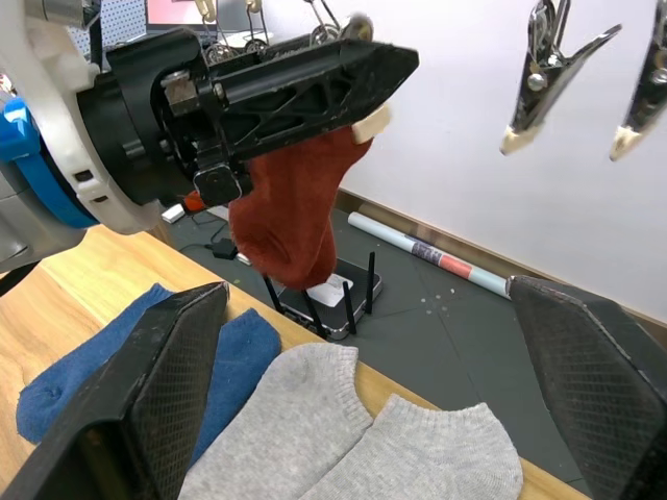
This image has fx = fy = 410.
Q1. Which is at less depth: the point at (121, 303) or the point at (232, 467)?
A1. The point at (232, 467)

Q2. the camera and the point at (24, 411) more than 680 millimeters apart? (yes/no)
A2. No

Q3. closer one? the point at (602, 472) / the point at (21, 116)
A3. The point at (602, 472)

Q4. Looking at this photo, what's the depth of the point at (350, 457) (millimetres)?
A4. 270 millimeters

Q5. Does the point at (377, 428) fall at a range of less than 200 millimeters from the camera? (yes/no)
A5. No

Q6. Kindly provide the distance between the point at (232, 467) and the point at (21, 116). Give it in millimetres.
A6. 244 millimeters

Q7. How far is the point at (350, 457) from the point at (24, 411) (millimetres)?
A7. 259 millimeters

